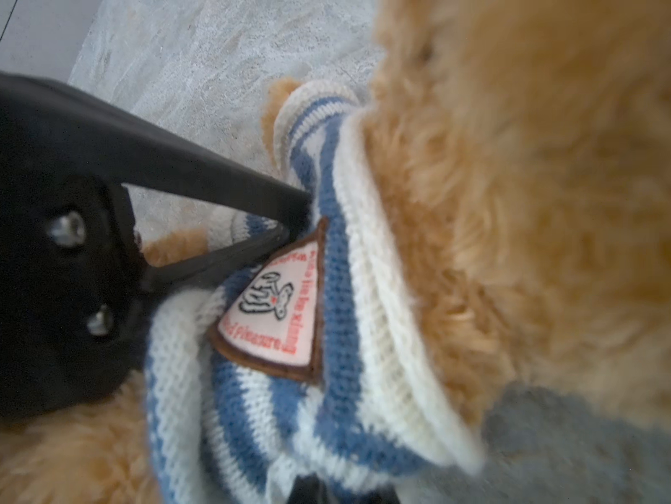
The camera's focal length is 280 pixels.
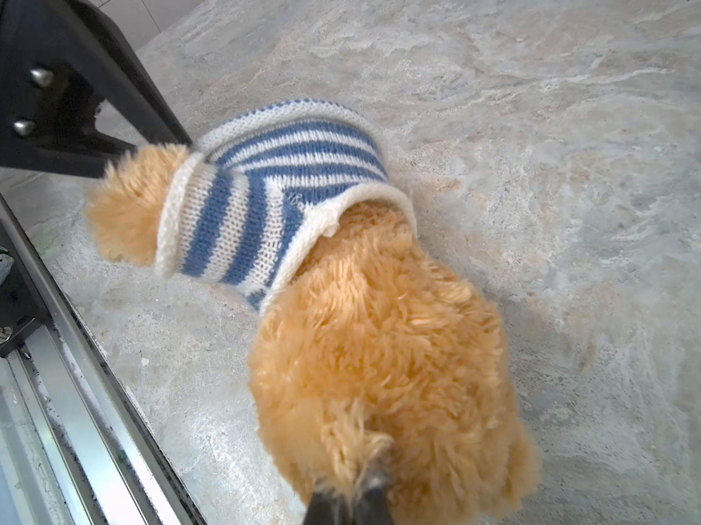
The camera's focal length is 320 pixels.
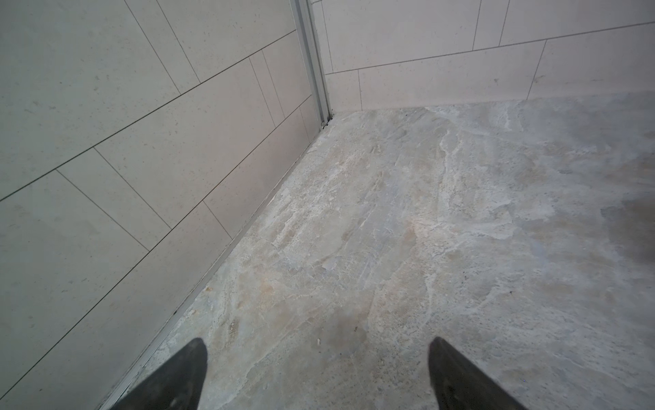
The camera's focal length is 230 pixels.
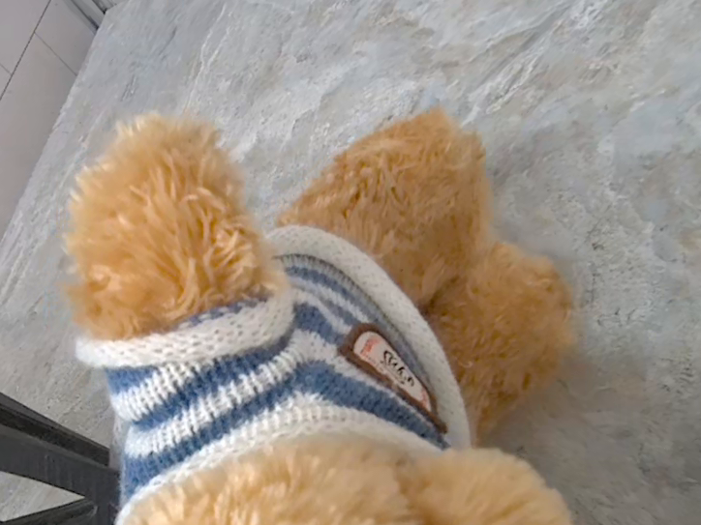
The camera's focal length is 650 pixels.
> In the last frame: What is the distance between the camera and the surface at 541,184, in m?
0.348 m
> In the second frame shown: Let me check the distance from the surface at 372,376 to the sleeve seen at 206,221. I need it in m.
0.086 m
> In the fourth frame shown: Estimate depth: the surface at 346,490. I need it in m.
0.091 m
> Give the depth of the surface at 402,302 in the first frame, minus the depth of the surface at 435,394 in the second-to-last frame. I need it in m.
-0.033 m
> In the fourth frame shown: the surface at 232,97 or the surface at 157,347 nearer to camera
the surface at 157,347
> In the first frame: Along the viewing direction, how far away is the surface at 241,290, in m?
0.083 m
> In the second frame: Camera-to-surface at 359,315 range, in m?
0.102 m
